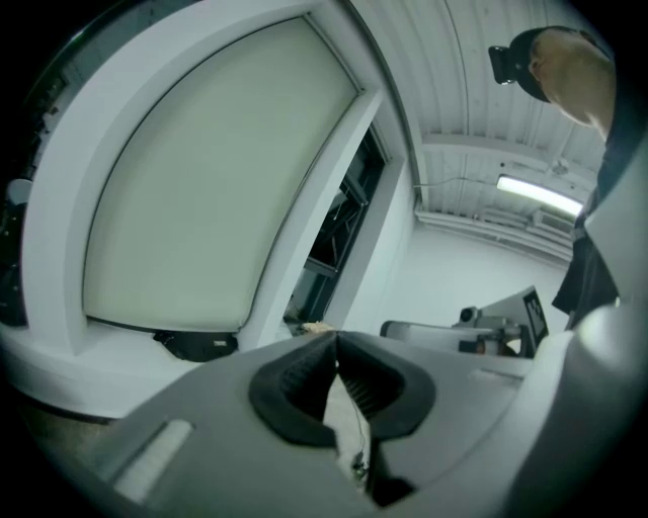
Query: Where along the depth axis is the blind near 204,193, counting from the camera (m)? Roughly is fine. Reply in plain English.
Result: It's roughly 0.44 metres from the lens.
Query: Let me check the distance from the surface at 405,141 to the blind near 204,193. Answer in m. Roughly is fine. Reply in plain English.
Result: approx 1.80 metres
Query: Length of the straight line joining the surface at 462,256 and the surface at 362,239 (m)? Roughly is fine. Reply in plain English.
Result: Just about 1.92 metres.
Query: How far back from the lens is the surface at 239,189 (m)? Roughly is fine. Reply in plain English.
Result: Estimated at 0.54 metres.
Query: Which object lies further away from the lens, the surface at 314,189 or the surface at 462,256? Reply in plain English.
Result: The surface at 462,256 is further away.
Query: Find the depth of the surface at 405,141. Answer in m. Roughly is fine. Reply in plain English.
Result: Around 1.26 metres.
